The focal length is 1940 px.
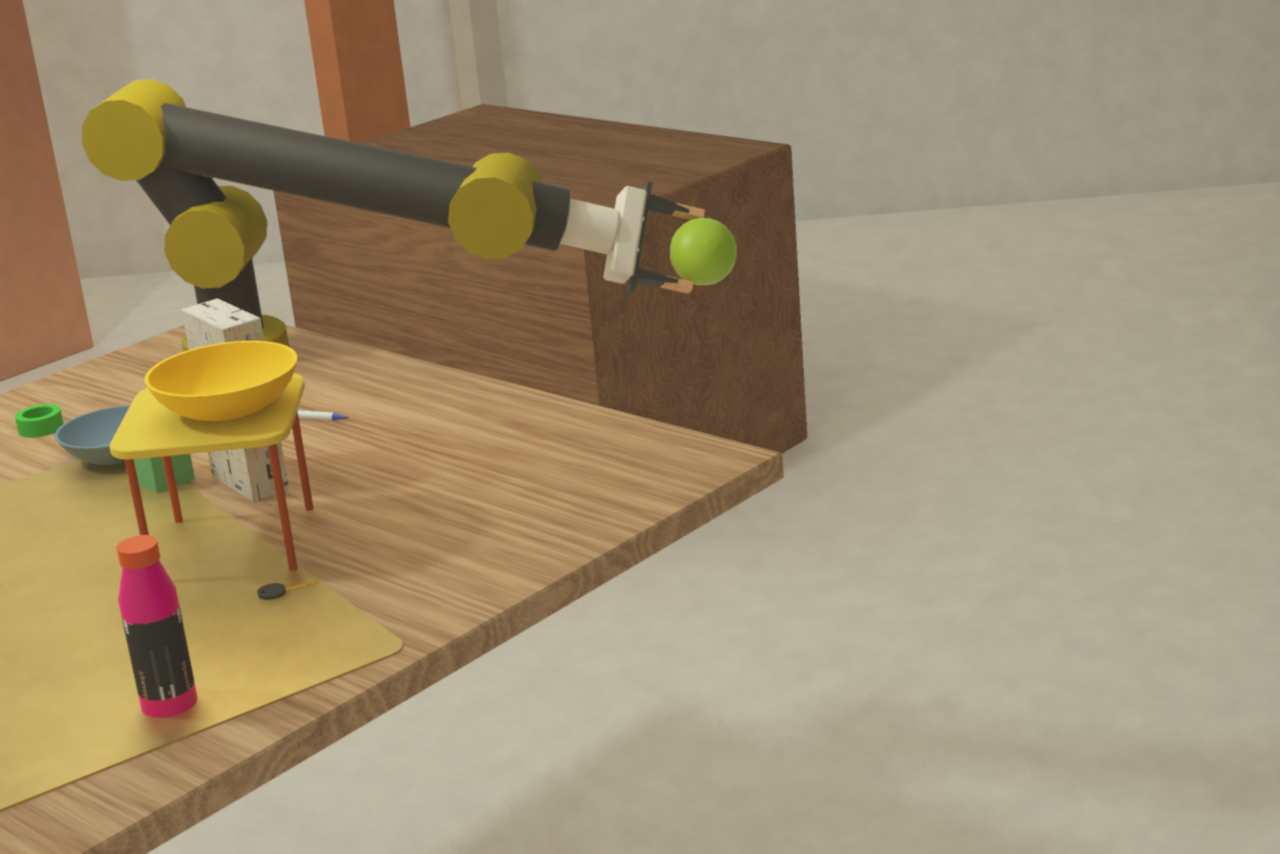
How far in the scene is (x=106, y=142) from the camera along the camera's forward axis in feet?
6.754

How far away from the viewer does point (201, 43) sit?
4904mm

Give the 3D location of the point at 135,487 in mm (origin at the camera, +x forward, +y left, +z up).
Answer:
(1642, 427, -51)

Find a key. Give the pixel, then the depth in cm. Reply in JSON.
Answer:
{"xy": [281, 589], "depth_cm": 164.0}

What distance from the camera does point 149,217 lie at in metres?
5.081

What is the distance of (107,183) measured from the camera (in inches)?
198.63

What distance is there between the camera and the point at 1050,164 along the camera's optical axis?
502.3cm

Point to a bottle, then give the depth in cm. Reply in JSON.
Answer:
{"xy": [154, 630], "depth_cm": 143.7}

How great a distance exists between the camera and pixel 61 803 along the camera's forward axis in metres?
1.371

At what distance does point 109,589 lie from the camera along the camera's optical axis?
1675 mm

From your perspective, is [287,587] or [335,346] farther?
[335,346]

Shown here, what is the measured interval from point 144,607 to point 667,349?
79.10 inches

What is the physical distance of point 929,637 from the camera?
3009 mm

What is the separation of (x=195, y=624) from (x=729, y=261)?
74.5 centimetres

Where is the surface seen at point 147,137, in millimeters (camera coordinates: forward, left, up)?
(2052, 520, 306)

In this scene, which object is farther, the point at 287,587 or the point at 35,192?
the point at 35,192

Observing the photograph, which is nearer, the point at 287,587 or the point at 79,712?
the point at 79,712

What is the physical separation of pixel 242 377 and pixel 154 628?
347 millimetres

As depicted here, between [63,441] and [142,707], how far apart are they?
547 millimetres
